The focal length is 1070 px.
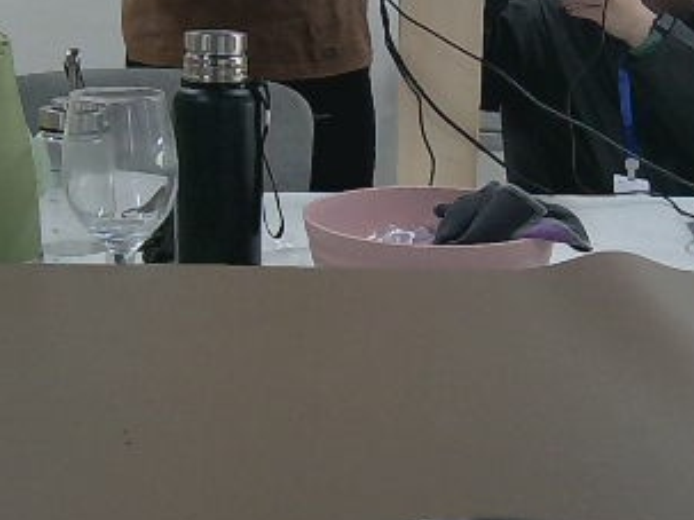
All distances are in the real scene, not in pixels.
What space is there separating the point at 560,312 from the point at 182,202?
38.1 centimetres

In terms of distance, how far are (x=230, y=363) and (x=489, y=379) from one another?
11.9 cm

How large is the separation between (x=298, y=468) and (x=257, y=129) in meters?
0.488

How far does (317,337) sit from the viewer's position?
52.9 cm

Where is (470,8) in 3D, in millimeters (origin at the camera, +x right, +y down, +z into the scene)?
(138, -282, 1183)

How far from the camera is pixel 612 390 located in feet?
1.536

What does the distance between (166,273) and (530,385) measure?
0.248 meters

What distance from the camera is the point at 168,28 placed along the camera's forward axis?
5.263 feet

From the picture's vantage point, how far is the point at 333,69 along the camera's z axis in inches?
63.96

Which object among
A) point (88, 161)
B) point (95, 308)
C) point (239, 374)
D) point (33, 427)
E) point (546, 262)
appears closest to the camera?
point (33, 427)

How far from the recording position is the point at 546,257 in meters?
0.763

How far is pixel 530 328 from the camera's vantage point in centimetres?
54.3

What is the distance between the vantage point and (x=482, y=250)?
715mm

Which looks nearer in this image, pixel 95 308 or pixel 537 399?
pixel 537 399

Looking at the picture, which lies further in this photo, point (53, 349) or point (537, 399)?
point (53, 349)

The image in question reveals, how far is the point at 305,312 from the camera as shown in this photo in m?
0.567

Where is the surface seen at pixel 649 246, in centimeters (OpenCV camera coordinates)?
(31.8, -1.4, 110.6)

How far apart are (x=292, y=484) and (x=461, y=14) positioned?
2.915 ft

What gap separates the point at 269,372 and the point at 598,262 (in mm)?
244

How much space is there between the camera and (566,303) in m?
0.584

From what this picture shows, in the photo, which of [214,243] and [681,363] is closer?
[681,363]

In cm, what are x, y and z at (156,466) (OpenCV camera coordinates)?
(-7.0, 7.6, 39.8)

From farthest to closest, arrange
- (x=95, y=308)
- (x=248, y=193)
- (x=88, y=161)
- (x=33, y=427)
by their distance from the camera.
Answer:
1. (x=248, y=193)
2. (x=88, y=161)
3. (x=95, y=308)
4. (x=33, y=427)
